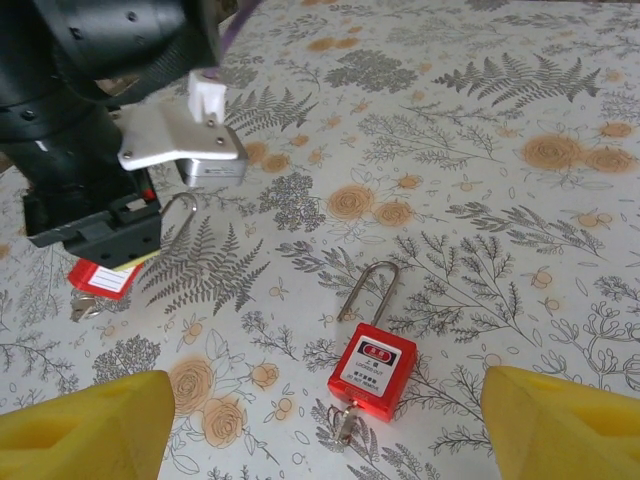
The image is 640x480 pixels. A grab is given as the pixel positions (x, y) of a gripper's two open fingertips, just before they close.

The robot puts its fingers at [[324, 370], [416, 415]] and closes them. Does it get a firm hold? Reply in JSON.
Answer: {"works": true}

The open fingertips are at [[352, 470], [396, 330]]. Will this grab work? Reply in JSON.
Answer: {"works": true}

